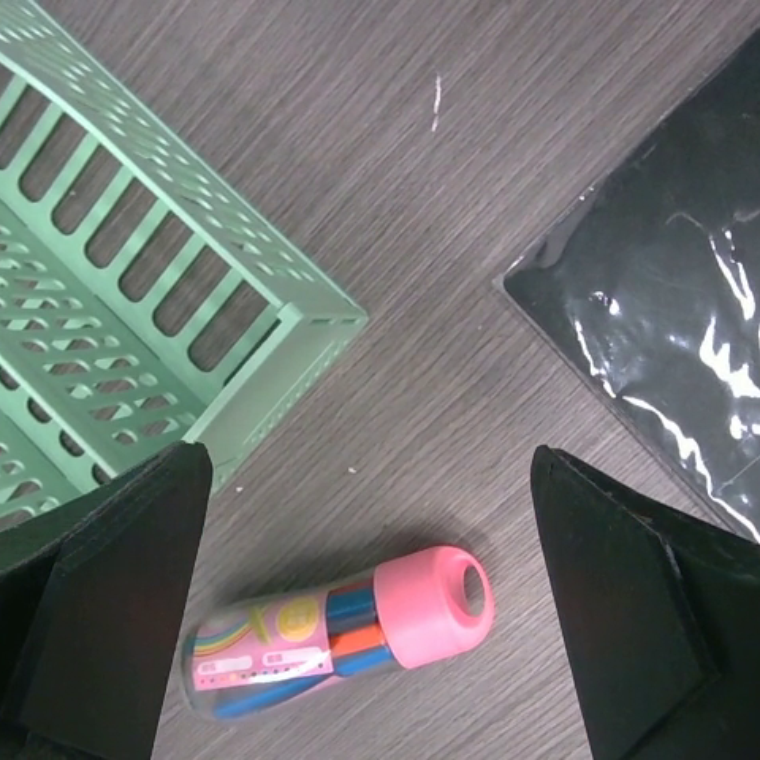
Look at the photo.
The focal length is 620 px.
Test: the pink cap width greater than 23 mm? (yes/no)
yes
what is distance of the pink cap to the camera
approx. 234 mm
